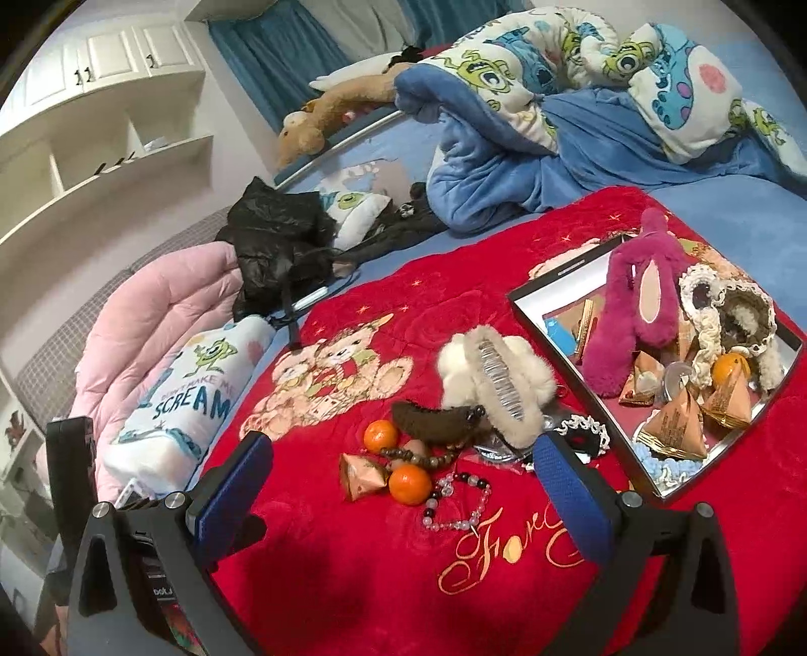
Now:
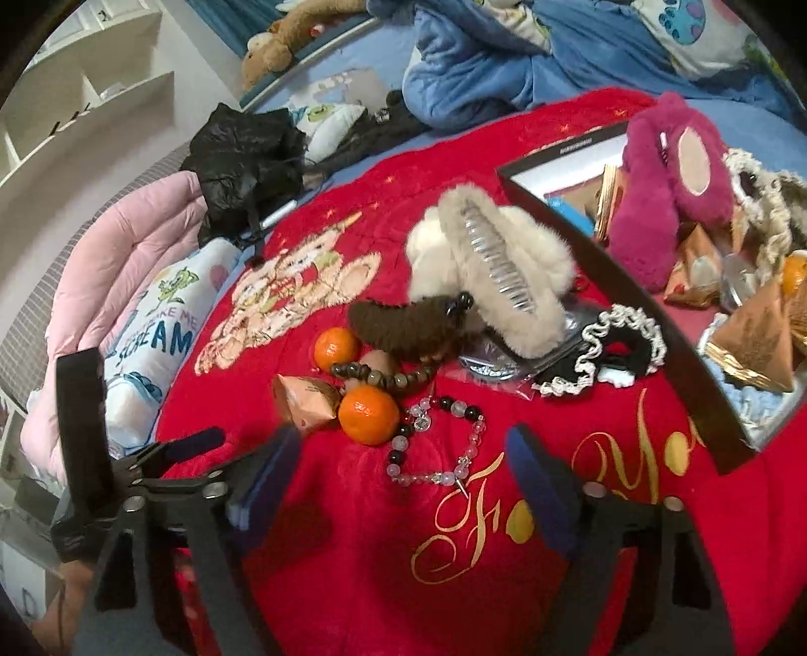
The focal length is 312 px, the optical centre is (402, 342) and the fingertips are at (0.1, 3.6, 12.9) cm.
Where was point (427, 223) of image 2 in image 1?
[453, 346]
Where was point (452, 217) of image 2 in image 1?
[473, 351]
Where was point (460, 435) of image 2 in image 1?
[474, 498]
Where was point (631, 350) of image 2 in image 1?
[586, 441]
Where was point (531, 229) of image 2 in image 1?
[527, 357]
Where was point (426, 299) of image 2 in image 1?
[454, 408]
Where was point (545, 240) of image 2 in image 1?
[536, 366]
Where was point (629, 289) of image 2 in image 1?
[589, 400]
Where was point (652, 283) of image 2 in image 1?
[610, 392]
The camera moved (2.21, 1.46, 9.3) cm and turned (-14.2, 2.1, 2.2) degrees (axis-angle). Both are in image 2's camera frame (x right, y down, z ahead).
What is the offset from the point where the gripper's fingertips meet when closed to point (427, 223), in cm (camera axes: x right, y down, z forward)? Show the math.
In image 1: (453, 346)
Lens distortion: too large to triangulate
Depth by eye ≈ 23.2 cm
Right of the camera ≈ 2.0 cm
Down from the camera ≈ -9.3 cm
Offset = (right, down, depth) - fingertips = (2.0, -9.3, 23.2) - (0.1, 3.6, 12.9) = (1.9, -12.9, 10.3) cm
Between the fingers? no
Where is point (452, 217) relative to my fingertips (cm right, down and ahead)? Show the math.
In image 1: (473, 351)
Lens distortion: too large to triangulate
Depth by eye ≈ 17.9 cm
Right of the camera ≈ 3.1 cm
Down from the camera ≈ -7.7 cm
Offset = (right, down, depth) - fingertips = (3.1, -7.7, 17.9) - (0.1, 3.6, 12.9) = (3.0, -11.3, 5.0) cm
Between the fingers? no
